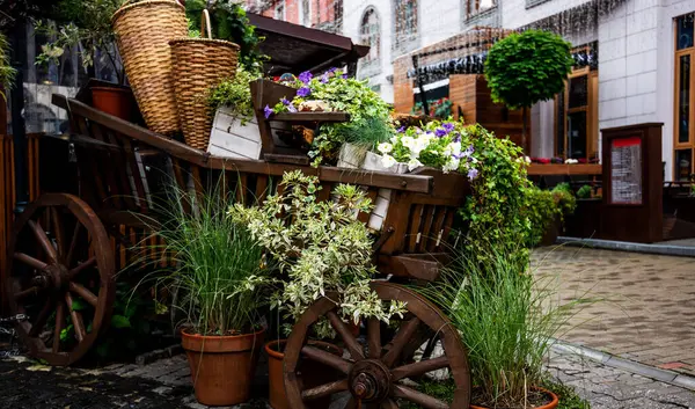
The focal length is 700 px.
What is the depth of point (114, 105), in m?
4.590
